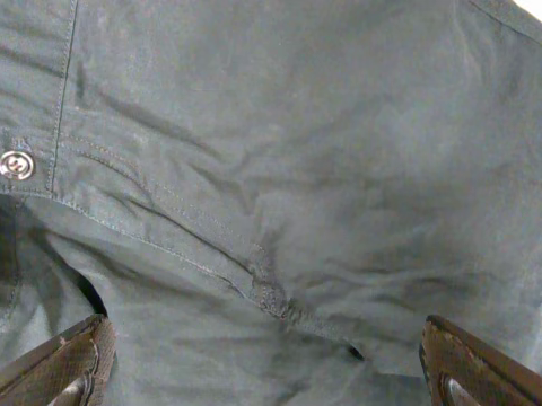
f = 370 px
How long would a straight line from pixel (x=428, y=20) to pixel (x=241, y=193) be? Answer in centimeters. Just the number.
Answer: 18.2
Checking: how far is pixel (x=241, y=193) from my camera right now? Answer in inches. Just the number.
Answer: 9.5
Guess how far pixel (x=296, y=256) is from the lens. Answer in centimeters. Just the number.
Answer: 25.3
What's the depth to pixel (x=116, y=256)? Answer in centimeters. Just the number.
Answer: 22.4
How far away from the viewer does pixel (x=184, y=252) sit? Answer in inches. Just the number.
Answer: 8.9
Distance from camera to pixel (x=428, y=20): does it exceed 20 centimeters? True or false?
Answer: True
